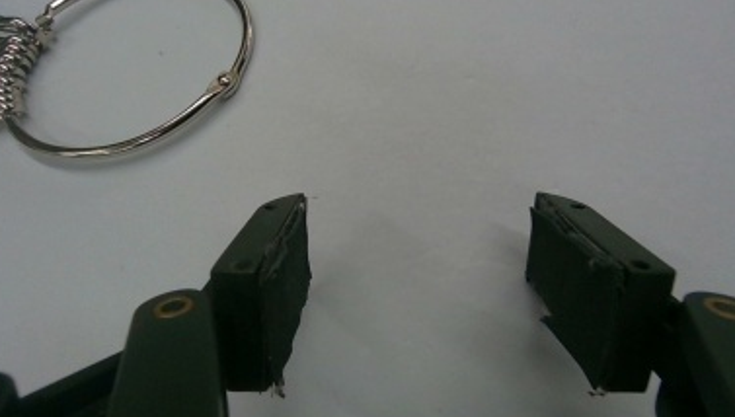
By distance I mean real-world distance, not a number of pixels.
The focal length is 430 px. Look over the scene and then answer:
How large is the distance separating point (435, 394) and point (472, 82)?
0.307 ft

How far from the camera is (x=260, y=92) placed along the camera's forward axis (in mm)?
142

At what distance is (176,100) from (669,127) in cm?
15.7

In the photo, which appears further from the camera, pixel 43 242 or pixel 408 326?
pixel 43 242

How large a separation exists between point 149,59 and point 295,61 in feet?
0.178

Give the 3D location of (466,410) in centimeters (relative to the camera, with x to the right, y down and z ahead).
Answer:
(2.3, 4.6, 9.7)

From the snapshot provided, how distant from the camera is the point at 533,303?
4.15 inches

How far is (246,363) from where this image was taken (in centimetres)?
6.9

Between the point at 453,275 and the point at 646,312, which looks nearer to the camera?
the point at 646,312

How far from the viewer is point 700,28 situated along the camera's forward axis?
0.135 metres

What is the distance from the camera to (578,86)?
5.15 inches

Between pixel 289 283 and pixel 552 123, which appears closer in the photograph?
pixel 289 283

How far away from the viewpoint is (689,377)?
2.23 inches

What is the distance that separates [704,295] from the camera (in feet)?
0.203

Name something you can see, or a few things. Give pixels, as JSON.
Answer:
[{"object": "key ring", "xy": [131, 63]}]

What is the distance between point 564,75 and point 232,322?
123mm

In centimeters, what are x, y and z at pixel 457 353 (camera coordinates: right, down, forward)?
(2.2, 3.5, 10.3)

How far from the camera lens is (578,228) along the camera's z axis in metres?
0.075
